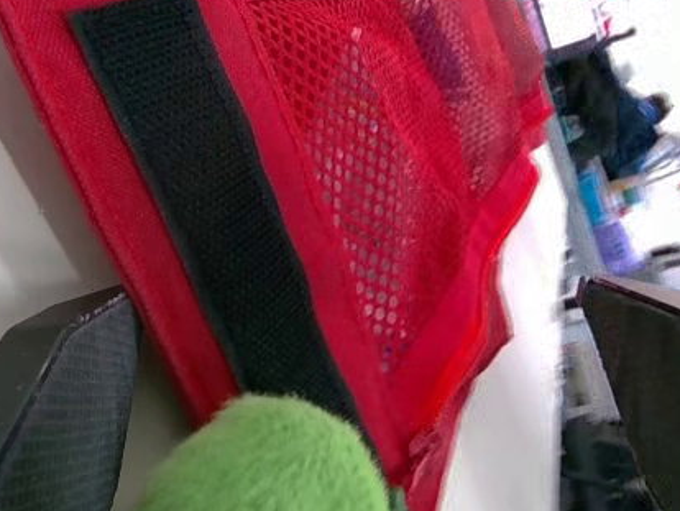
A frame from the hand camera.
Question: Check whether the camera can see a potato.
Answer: No.

Question: Find a black strip and give the pixel. If something is missing from the image, reply missing.
Answer: (196,206)

